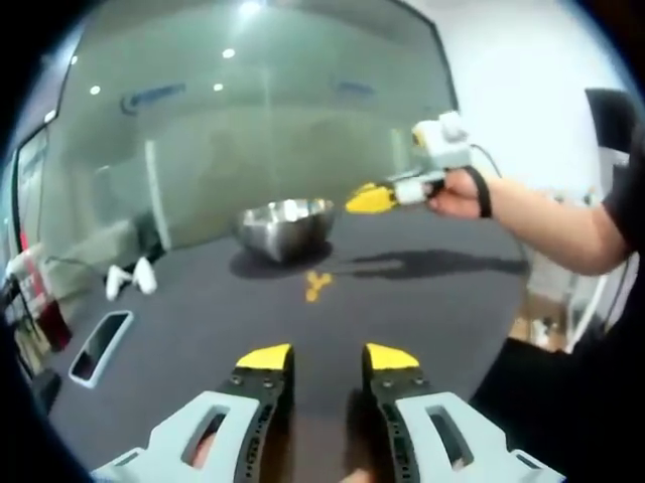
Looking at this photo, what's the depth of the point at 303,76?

60.6cm.

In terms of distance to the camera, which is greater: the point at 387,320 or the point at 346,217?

The point at 346,217.

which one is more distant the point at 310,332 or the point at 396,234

The point at 396,234.

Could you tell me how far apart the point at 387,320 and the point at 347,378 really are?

8.4cm.

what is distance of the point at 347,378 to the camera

15.1cm.

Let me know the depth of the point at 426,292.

24.9cm.

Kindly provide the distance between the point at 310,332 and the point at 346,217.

46.8cm.

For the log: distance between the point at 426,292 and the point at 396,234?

22.2cm.

